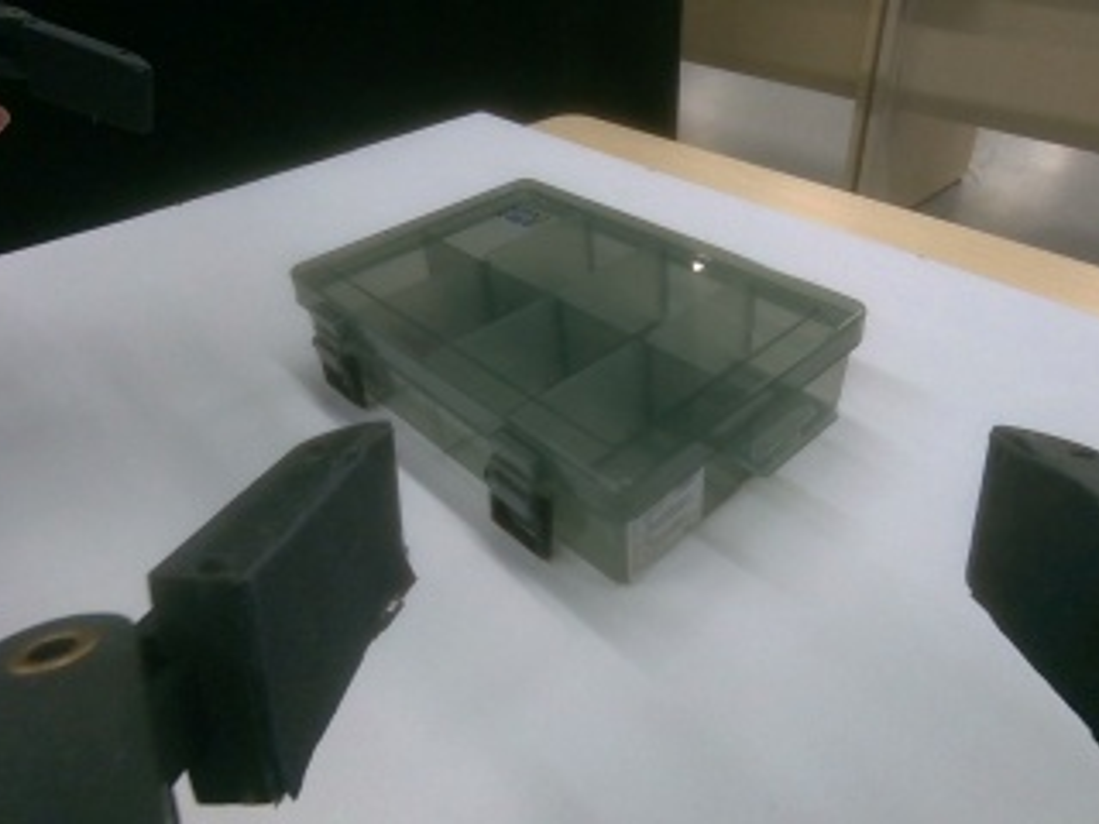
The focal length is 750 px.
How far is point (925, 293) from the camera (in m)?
0.365
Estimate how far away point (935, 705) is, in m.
0.199
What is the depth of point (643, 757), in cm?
19.0
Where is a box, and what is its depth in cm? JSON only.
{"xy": [616, 365], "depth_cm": 25.4}
